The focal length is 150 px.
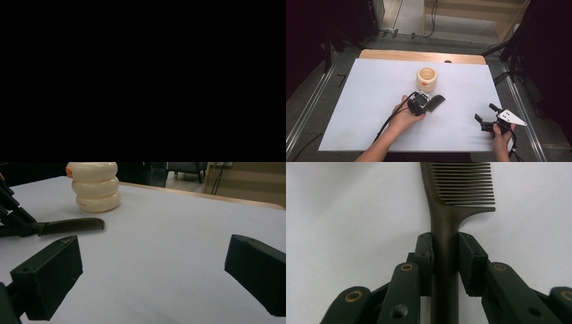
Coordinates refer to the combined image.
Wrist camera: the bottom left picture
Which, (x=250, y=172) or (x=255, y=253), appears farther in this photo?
(x=250, y=172)

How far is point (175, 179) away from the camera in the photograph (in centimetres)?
338.6

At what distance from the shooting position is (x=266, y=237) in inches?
9.13

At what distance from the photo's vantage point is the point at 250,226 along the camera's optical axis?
26.0cm

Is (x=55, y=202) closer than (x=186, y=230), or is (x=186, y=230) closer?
(x=186, y=230)

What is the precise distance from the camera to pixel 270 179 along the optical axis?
3.653 feet

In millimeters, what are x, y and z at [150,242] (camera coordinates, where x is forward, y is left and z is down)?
(231, -13, -1)

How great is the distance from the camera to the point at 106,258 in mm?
204

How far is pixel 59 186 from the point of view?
52.4cm

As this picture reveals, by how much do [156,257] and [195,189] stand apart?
2.905 meters

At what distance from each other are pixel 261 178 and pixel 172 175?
2889 millimetres

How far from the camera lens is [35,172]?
110.3cm

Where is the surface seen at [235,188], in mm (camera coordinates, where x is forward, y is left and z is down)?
(1260, -809, -476)

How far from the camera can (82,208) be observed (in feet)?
1.060

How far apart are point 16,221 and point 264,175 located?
1.528 metres

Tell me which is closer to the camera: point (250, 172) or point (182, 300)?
point (182, 300)

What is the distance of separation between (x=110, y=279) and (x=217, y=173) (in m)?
1.474
